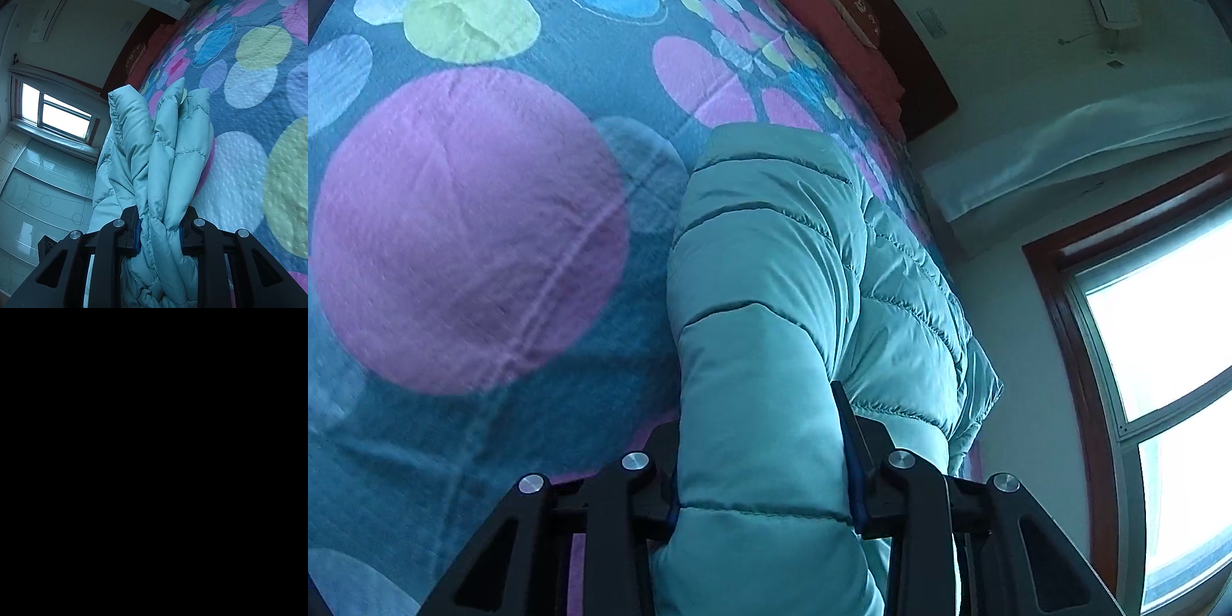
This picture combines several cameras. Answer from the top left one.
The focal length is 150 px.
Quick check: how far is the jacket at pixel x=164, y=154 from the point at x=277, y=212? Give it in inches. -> 3.4 inches
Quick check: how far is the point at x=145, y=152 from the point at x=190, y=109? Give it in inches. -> 2.2 inches
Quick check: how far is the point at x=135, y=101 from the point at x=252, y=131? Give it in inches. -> 4.2 inches
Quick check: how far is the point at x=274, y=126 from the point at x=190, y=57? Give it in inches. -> 11.9 inches
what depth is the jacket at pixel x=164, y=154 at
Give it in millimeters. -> 95 millimeters
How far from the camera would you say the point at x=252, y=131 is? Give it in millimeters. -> 100 millimeters
